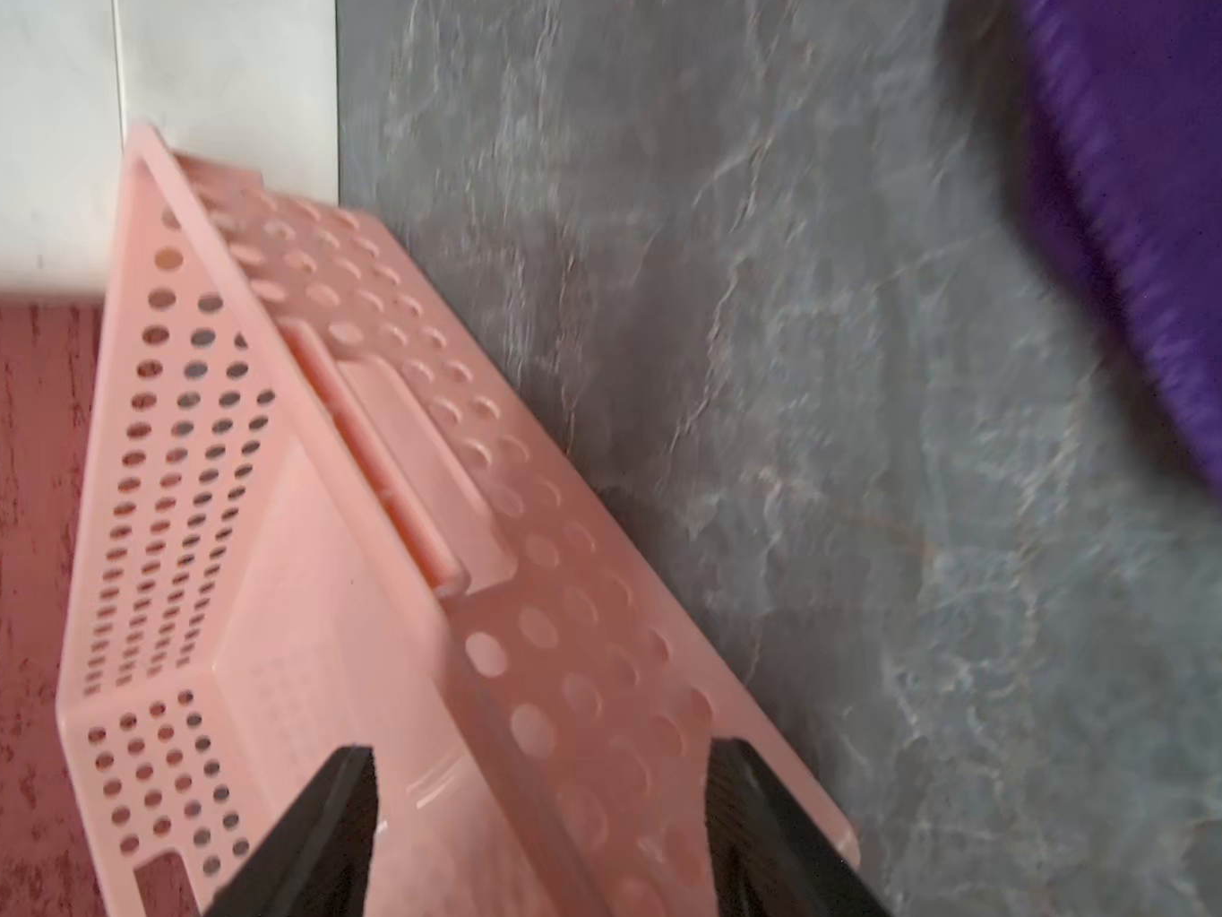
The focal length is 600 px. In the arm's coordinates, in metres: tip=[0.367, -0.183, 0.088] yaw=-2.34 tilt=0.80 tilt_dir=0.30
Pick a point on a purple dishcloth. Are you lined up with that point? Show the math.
Purple dishcloth: pixel (1213, 17)
Spot straight below the gripper: (745, 616)
Offset right in the picture ≈ 0.070 m
Offset up in the picture ≈ 0.106 m
Picture right, in the arm's axes = (cos(yaw), sin(yaw)) = (cos(-2.34), sin(-2.34)) = (-0.696, -0.718)
Picture up, in the arm's axes = (-sin(yaw), cos(yaw)) = (0.718, -0.696)
Move = offset right × picture right + offset up × picture up = 0.070 × (-0.696, -0.718) + 0.106 × (0.718, -0.696) = (0.027, -0.124) m
New position = tip + move = (0.367, -0.183) + (0.027, -0.124) = (0.394, -0.307) m
Distance to move = √(0.027² + (-0.124)²) = 0.127 m
Lined up (within 0.02 m)? 0.127 ≥ 0.02, so no
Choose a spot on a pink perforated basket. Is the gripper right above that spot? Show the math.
Pink perforated basket: pixel (436, 574)
Spot straight below the gripper: (745, 616)
Offset right in the picture ≈ -0.032 m
Offset up in the picture ≈ 0.022 m
Picture right, in the arm's axes = (cos(yaw), sin(yaw)) = (cos(-2.34), sin(-2.34)) = (-0.696, -0.718)
Picture up, in the arm's axes = (-sin(yaw), cos(yaw)) = (0.718, -0.696)
Move = offset right × picture right + offset up × picture up = -0.032 × (-0.696, -0.718) + 0.022 × (0.718, -0.696) = (0.038, 0.008) m
New position = tip + move = (0.367, -0.183) + (0.038, 0.008) = (0.405, -0.175) m
Distance to move = √(0.038² + 0.008²) = 0.039 m
Lined up (within 0.02 m)? 0.039 ≥ 0.02, so no
